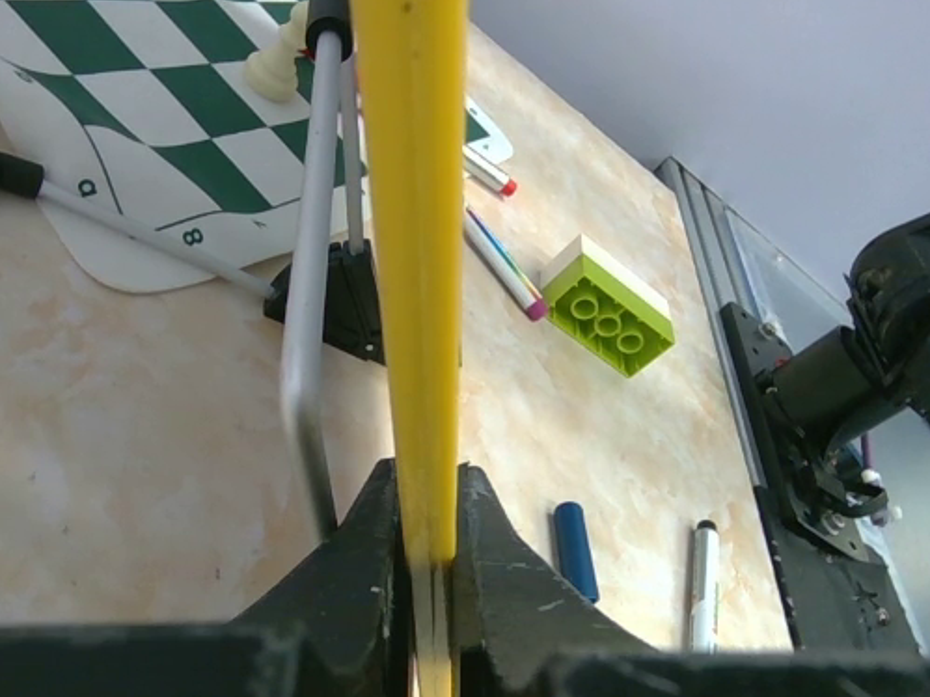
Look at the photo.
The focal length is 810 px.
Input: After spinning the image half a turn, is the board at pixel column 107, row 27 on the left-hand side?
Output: No
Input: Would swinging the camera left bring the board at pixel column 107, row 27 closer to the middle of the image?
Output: Yes
